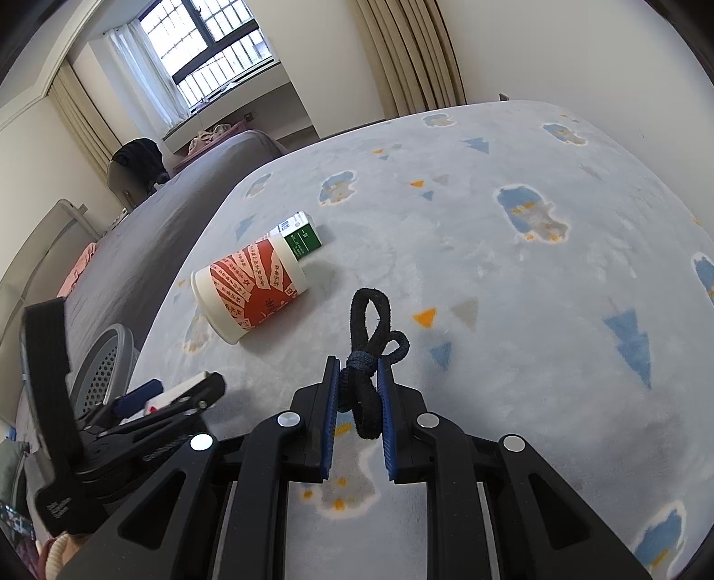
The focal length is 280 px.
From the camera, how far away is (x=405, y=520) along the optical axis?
0.344 ft

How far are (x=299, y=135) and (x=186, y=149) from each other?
1.11 meters

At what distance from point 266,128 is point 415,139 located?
2478 mm

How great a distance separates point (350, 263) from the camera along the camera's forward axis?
24.0cm

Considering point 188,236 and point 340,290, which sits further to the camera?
point 188,236

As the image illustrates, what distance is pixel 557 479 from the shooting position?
0.145ft

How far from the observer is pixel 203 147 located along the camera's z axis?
179.9 centimetres

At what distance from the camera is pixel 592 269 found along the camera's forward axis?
14.9cm

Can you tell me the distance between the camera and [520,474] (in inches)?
1.91

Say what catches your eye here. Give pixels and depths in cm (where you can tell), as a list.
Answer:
- light blue patterned bed cover (515,274): 17.4 cm
- black hair tie (371,338)

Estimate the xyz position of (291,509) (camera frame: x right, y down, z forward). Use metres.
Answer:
(-0.039, 0.129, 0.125)

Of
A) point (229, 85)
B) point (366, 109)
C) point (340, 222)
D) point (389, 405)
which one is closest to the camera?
point (389, 405)

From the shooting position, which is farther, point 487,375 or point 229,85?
point 229,85

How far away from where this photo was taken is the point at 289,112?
2.12 metres

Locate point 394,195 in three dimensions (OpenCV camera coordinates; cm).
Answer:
(4.0, -10.0, 28.4)

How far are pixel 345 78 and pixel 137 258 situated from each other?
166.5cm

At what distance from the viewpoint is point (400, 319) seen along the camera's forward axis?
7.33 inches

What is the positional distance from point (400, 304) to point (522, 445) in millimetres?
140
